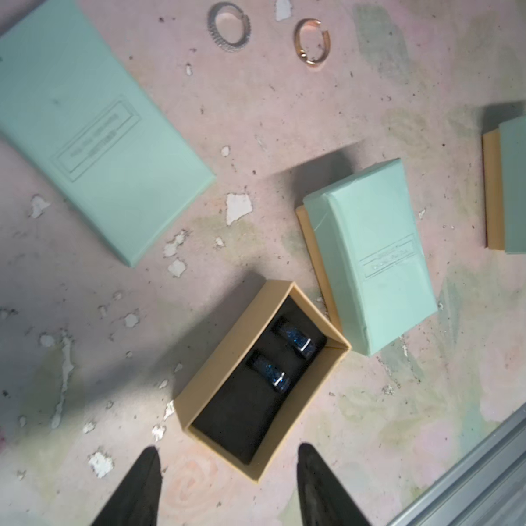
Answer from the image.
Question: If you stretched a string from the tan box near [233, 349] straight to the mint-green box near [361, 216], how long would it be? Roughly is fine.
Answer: Approximately 8 centimeters.

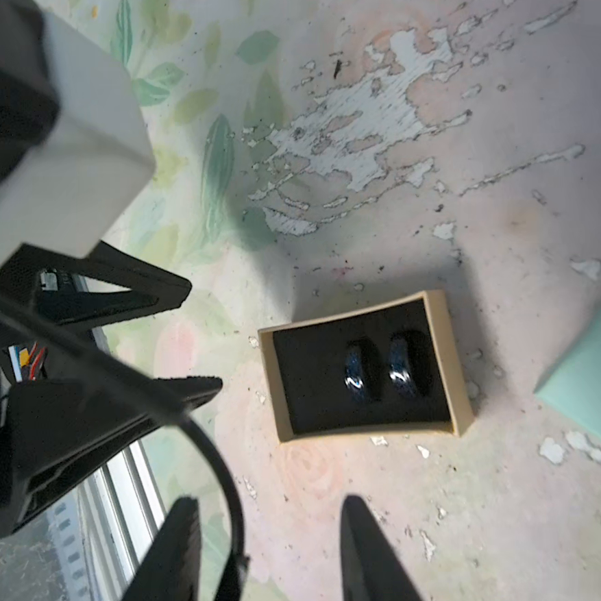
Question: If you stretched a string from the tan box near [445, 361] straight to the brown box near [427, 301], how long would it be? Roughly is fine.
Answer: Approximately 2 centimeters.

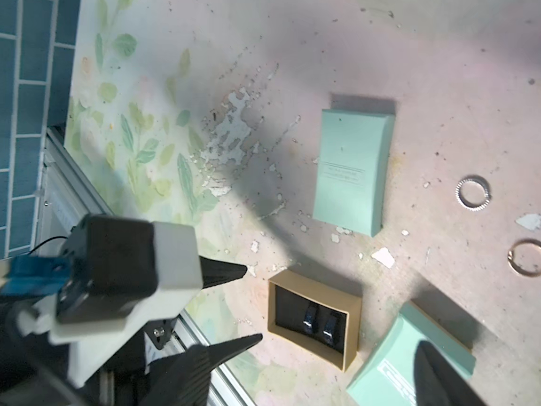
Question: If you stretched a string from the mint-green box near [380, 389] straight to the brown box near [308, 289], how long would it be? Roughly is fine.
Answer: Approximately 8 centimeters.

